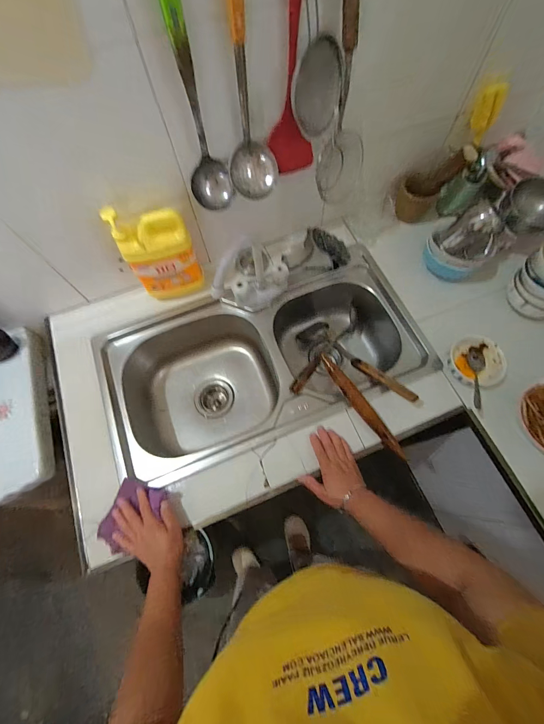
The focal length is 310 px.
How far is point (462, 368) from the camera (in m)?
0.638
